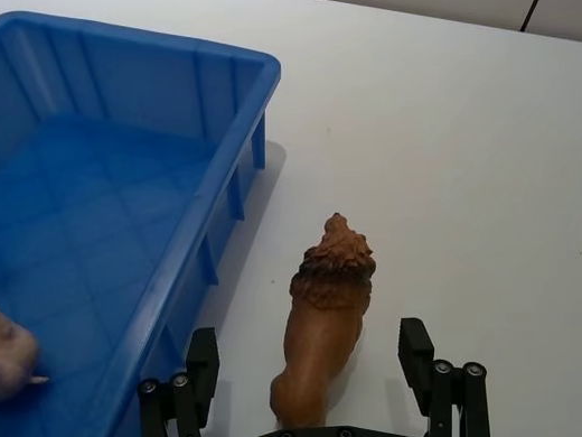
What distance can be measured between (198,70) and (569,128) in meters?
0.287

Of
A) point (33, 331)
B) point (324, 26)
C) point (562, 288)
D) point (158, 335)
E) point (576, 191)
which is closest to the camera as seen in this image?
point (158, 335)

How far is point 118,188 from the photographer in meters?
0.281

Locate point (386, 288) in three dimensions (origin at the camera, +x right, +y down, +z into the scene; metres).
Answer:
(0.055, 0.040, 0.251)

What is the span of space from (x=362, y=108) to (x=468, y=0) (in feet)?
0.647

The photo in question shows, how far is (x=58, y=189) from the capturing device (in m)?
0.276

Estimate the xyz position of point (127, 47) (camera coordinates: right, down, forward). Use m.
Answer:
(-0.099, -0.104, 0.268)

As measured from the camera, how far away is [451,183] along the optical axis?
30.6 centimetres

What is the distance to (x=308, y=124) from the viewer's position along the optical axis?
0.336 m

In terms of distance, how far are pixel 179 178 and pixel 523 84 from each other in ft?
0.988

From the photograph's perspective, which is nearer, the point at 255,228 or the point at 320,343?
the point at 320,343

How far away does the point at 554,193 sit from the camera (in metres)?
0.303

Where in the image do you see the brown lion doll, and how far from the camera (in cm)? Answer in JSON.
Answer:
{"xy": [326, 325], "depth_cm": 17.1}

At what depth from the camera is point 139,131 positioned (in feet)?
1.023

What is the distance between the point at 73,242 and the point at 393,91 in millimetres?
266

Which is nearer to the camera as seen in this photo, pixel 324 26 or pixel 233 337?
pixel 233 337

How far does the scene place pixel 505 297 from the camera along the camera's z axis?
0.823ft

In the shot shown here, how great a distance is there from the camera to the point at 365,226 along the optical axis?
10.99 inches
